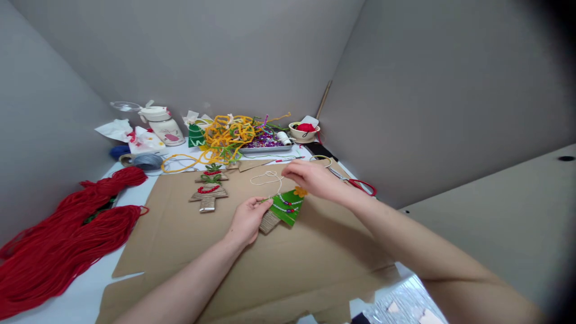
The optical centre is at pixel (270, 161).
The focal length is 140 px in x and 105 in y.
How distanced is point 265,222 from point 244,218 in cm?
6.3

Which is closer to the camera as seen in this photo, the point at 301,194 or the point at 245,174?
the point at 301,194

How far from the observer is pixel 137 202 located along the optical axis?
13.85 inches

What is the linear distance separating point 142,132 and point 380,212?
0.669m

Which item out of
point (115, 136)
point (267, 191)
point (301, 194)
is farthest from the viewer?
point (115, 136)

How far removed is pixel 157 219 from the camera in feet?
1.050

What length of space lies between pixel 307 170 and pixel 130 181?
1.570 ft

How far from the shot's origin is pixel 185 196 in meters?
0.366

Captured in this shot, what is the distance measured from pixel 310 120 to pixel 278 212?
1.779ft

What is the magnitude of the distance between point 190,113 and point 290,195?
1.697ft

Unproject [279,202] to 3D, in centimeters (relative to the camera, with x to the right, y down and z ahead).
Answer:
(2.0, 12.2, 31.8)

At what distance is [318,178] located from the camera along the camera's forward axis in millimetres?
242

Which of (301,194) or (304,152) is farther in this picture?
(304,152)

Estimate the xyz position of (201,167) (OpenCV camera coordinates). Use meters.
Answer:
(-0.233, 0.025, 0.471)

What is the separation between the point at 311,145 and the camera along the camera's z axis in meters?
0.634

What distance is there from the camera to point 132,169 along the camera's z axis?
410 millimetres

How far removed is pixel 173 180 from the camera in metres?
0.418

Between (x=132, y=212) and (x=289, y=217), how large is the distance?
0.360 m

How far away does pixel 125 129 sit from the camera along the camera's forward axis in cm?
47.7

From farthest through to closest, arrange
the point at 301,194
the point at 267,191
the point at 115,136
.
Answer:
the point at 115,136
the point at 267,191
the point at 301,194

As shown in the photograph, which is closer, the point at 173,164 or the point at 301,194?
the point at 301,194

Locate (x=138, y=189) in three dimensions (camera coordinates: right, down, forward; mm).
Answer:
(-367, 99, 387)

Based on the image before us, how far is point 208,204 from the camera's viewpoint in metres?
0.343
